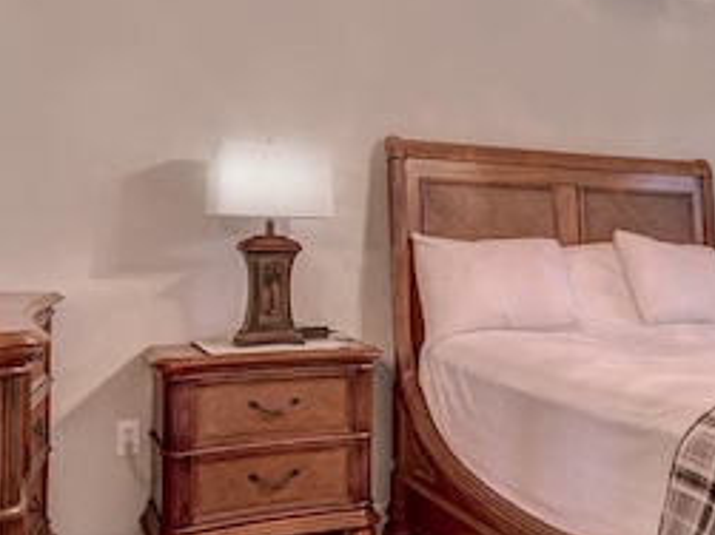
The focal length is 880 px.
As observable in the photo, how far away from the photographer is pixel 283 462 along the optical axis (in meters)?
3.22

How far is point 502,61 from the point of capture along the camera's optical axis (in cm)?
395

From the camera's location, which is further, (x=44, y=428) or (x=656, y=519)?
(x=44, y=428)

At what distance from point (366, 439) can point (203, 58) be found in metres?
1.58

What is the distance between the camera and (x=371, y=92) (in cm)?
376

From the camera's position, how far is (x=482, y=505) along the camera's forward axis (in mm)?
2856

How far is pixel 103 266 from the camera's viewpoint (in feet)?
11.3

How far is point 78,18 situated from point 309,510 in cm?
195

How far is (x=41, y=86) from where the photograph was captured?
11.1ft

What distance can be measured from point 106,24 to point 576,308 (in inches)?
82.1

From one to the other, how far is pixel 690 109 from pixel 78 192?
287 cm

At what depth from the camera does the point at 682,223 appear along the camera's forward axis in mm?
4102

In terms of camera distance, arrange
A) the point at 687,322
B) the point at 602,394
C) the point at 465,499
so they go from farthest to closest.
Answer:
the point at 687,322
the point at 465,499
the point at 602,394

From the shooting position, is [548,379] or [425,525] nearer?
[548,379]

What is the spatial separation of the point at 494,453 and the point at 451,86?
5.79 ft

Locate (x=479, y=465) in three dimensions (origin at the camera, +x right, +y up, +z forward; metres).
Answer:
(0.42, -0.66, 2.92)

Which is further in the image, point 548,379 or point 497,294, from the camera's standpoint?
point 497,294

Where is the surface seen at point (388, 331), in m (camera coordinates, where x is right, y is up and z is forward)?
(0.15, -0.27, 3.79)

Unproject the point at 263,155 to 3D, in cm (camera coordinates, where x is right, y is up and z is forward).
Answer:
(-31, 40, 326)

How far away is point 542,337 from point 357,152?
115 centimetres

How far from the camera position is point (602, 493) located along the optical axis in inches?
83.7

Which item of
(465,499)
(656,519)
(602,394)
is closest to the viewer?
(656,519)

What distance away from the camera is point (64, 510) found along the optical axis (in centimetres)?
342
